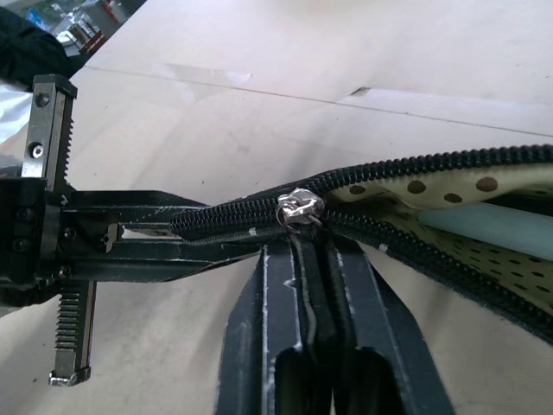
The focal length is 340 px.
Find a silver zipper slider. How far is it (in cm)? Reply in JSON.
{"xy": [300, 207], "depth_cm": 8.6}
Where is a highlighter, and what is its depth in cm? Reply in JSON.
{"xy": [484, 226], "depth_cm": 7.9}
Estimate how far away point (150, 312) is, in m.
0.211
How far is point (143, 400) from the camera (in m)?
0.183
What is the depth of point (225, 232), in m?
0.100
